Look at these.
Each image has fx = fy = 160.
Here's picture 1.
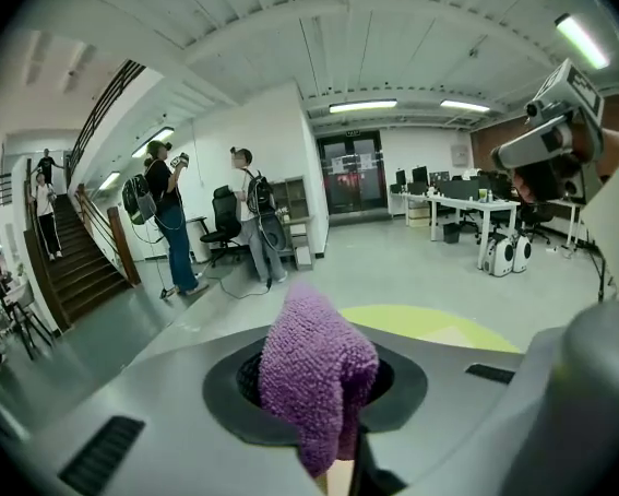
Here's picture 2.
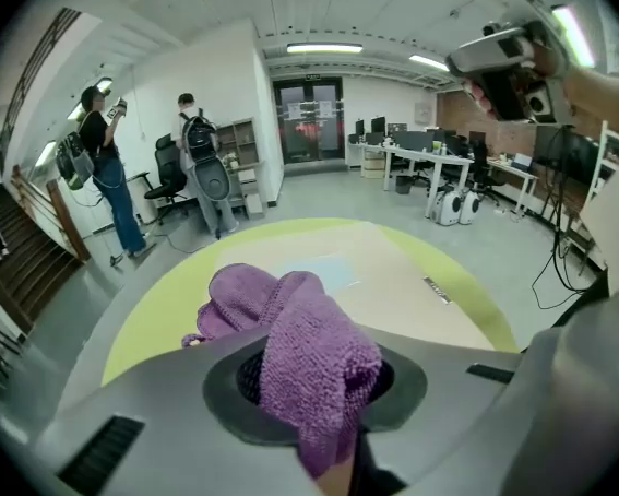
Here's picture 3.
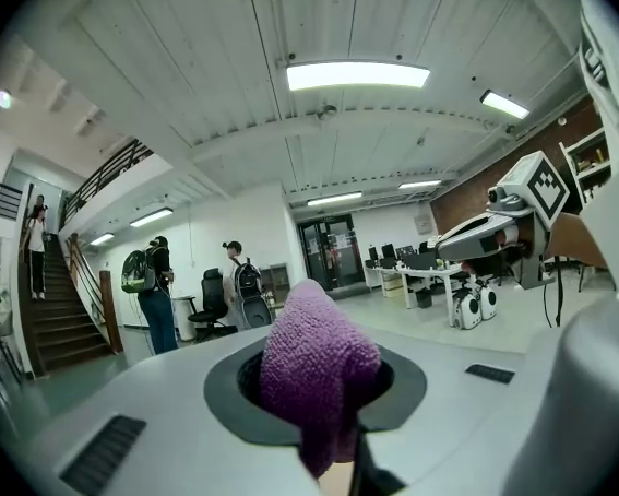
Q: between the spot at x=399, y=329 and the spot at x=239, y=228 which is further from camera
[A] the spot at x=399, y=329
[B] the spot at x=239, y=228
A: B
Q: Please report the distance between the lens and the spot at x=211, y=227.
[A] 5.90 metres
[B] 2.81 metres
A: B
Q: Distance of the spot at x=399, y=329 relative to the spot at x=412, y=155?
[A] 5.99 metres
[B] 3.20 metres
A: B
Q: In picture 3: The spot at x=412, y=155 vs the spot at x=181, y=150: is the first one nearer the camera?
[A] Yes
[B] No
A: B
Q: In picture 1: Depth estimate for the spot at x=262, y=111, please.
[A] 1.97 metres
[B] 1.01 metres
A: A
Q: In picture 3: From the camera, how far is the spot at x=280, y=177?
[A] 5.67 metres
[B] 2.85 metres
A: B
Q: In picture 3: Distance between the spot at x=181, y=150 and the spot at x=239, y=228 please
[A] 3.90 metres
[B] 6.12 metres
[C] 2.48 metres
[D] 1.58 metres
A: D
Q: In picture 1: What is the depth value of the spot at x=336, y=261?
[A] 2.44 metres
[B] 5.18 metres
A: A
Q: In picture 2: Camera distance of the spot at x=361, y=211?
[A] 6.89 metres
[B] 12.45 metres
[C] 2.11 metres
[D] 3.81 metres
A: C
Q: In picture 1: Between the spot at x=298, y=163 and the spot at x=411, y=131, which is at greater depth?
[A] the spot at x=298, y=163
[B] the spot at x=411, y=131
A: B
